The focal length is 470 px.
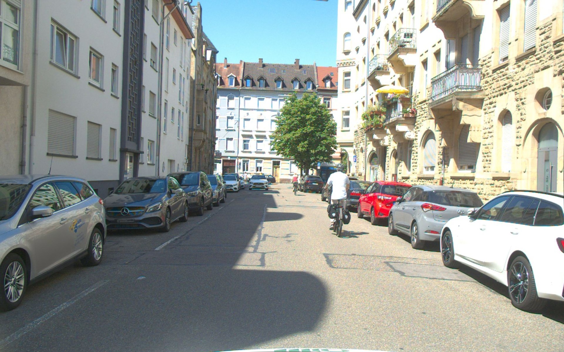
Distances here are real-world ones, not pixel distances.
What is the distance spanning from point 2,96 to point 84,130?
18.4 ft

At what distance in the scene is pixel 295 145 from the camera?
54.8m

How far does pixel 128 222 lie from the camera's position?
38.4 ft

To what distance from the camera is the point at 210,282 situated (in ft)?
22.6

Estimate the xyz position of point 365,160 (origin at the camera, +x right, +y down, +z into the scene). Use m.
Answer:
(6.33, -1.00, 38.02)

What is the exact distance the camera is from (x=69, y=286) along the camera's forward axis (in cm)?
648

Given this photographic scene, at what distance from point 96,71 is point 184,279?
1587 centimetres

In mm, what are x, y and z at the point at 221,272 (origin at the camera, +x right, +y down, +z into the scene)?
(-1012, 1461, 7349)

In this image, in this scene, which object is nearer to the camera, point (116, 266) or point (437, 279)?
point (437, 279)

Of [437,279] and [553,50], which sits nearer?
[437,279]

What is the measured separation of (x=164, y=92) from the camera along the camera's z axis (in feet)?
105

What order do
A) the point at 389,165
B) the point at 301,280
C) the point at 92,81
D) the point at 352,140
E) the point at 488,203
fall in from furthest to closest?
the point at 352,140 → the point at 389,165 → the point at 92,81 → the point at 488,203 → the point at 301,280

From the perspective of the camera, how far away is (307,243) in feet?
35.6

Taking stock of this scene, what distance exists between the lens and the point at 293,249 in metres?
9.86

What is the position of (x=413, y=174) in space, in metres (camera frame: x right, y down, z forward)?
(6.82, 0.09, 25.46)

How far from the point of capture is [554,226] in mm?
5703

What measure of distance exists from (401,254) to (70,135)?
1291 cm

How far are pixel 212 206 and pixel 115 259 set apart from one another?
11319mm

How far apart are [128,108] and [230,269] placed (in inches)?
687

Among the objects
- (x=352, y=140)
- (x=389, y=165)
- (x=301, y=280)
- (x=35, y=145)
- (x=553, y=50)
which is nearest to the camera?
(x=301, y=280)

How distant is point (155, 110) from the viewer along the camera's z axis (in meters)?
29.9

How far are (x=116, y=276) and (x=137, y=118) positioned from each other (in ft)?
63.9
